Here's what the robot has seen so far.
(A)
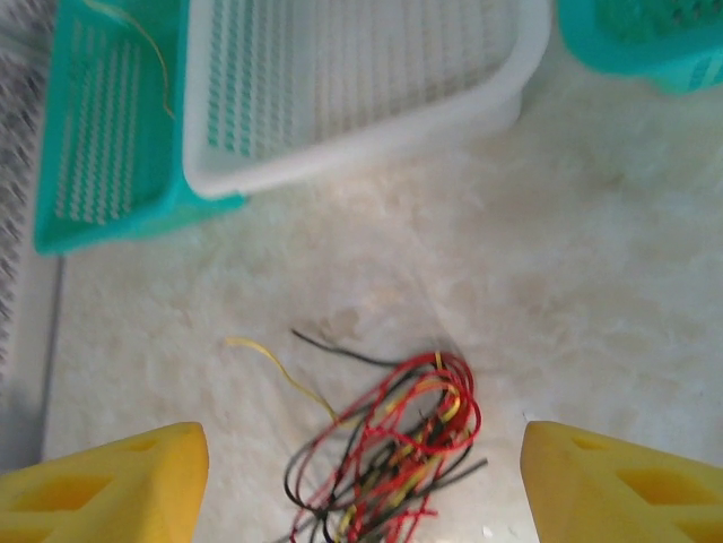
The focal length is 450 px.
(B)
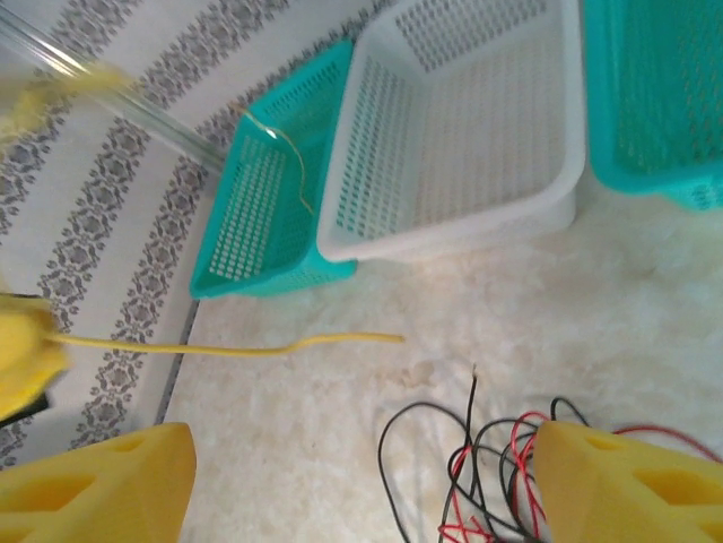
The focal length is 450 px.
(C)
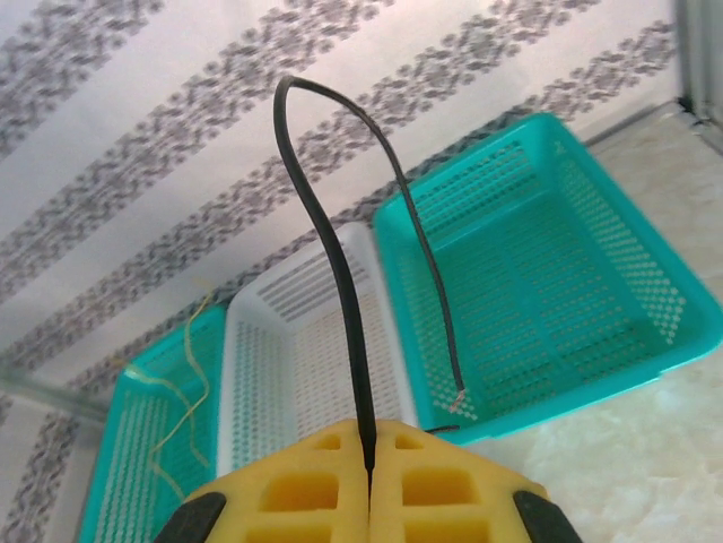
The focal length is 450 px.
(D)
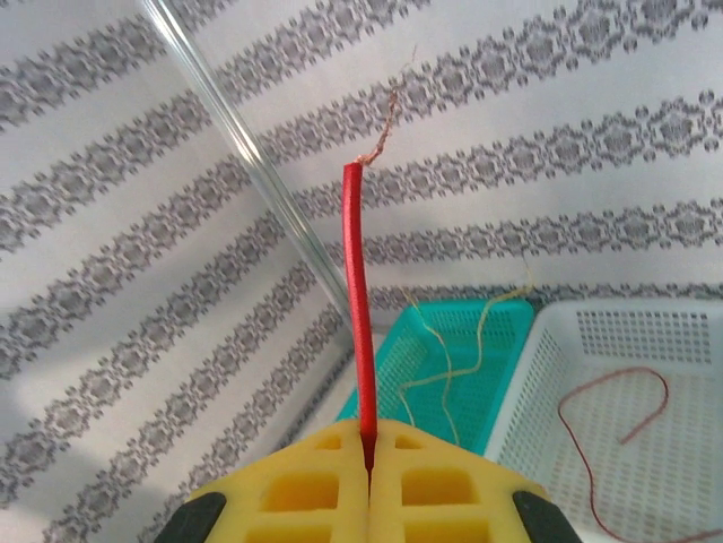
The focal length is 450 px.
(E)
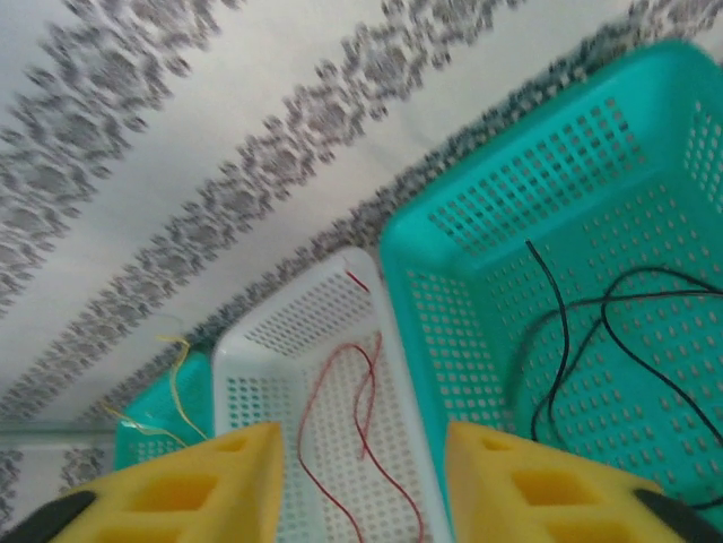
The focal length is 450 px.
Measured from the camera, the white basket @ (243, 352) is 54.5 cm away.
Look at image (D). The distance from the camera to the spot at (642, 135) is 52.5 cm.
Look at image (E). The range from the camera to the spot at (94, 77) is 28.0 cm.
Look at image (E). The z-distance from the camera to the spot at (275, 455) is 8.4 cm.
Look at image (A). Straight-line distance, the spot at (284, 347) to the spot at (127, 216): 17.4 cm.
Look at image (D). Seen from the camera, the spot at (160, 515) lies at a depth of 77.0 cm.
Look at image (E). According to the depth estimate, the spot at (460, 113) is 36.3 cm from the camera.
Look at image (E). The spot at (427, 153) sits 39.6 cm from the camera.
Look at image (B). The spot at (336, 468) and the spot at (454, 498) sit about 15.0 cm from each other.
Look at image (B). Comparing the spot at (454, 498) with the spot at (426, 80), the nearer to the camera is the spot at (454, 498).
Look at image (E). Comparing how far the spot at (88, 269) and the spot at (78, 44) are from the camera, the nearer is the spot at (78, 44).
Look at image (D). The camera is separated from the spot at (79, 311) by 68.4 cm.
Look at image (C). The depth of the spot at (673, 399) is 40.6 cm.
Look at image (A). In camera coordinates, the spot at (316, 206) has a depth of 39.7 cm.
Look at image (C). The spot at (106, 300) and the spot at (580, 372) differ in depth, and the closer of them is the spot at (580, 372).
